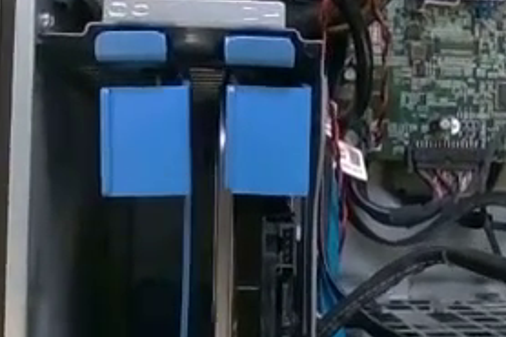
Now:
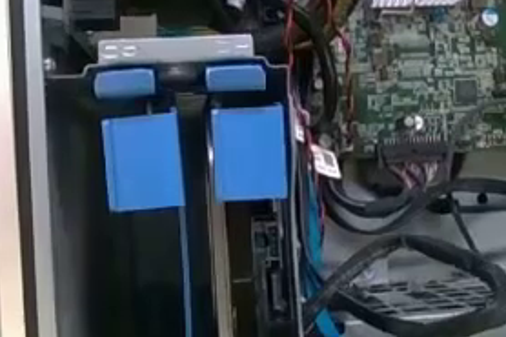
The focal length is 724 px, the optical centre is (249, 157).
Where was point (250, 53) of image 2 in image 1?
[280, 24]
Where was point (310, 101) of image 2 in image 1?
[338, 92]
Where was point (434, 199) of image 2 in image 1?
[467, 212]
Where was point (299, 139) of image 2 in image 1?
[326, 131]
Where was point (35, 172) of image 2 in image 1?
[16, 141]
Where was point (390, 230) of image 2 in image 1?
[415, 242]
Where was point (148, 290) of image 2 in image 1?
[144, 285]
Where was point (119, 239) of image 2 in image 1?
[117, 227]
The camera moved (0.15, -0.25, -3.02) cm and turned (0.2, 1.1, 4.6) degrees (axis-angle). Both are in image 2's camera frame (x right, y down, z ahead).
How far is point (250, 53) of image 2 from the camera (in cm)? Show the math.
Match in image 1: (280, 24)
Lens distortion: small
With the camera's turn undone = (280, 24) rotated by (-0.2, -1.1, -4.6) degrees = (255, 25)
Shift in y = 25 - 53 = -28 px
Pixels from centre = 25 - 157 = -132 px
Depth = (focal length × move down - pixels from centre × move ahead) / shift = (724 × (-0.25) - (-132) × (-3.02)) / (-28) = (-181 - 398.64) / (-28) = -579.64 / (-28) = 20.7 cm
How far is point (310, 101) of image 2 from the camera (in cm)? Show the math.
Match in image 1: (338, 92)
Lens distortion: small
With the camera's turn undone = (338, 92) rotated by (-0.2, -1.1, -4.6) degrees = (319, 88)
Shift in y = 88 - 101 = -13 px
Pixels from centre = 88 - 157 = -69 px
Depth = (focal length × move down - pixels from centre × move ahead) / shift = (724 × (-0.25) - (-69) × (-3.02)) / (-13) = (-181 - 208.38) / (-13) = -389.38 / (-13) = 30.0 cm
